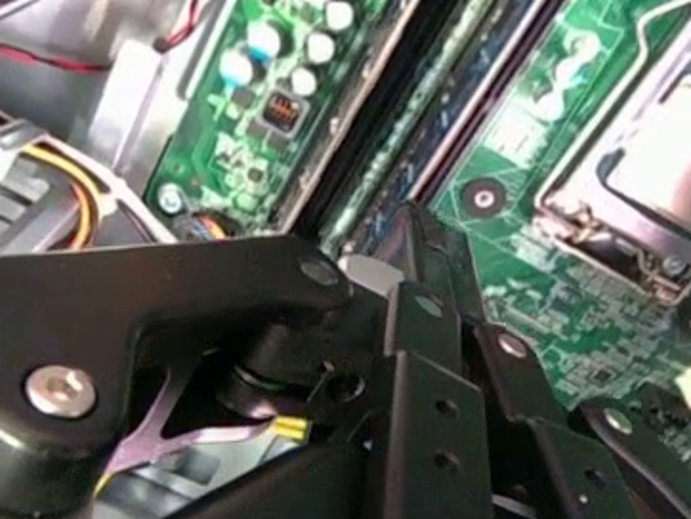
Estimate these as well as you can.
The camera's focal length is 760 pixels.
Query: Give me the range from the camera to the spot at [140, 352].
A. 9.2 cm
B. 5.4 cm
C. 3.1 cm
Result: A. 9.2 cm
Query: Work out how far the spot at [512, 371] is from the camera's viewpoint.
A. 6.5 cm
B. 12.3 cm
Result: B. 12.3 cm
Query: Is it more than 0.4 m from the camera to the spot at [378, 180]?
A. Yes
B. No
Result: B. No
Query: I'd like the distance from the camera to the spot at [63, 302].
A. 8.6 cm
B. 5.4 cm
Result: A. 8.6 cm
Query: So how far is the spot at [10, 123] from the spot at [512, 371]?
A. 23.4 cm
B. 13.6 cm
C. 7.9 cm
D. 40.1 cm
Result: B. 13.6 cm
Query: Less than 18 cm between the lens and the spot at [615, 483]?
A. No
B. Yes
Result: B. Yes
